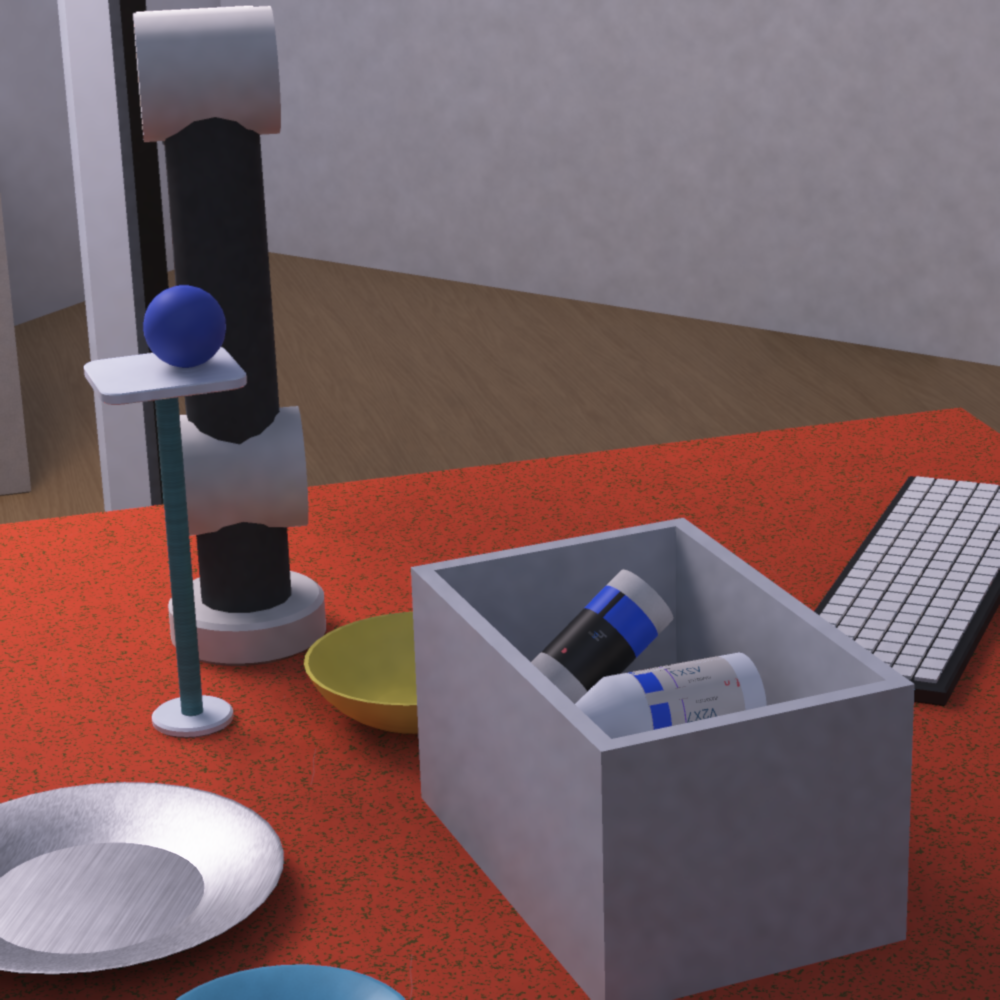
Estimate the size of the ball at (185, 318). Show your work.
True span ≈ 5.6 cm
Edges: (176, 366), (192, 286)
Span in pixels = √((192 - 176)² + (366 - 286)²) = 82 px
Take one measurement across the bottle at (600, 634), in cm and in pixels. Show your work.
True span ≈ 4.6 cm
Edges: (579, 613), (630, 663)
Span in pixels = √((630 - 579)² + (663 - 613)²) = 71 px
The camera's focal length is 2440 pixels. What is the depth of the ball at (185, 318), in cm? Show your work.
Distance = focal length × true span / span in pixels = 2440 × 5.6 / 82 = 166.6 cm
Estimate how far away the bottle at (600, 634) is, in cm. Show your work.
Distance = focal length × true span / span in pixels = 2440 × 4.6 / 71 = 158.1 cm
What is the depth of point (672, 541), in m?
1.668
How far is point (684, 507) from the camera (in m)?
2.173
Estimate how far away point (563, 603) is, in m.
1.650
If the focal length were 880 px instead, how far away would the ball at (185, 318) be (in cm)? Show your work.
Distance = focal length × true span / span in pixels = 880 × 5.6 / 82 = 60.1 cm
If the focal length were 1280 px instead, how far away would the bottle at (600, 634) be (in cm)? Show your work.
Distance = focal length × true span / span in pixels = 1280 × 4.6 / 71 = 82.9 cm
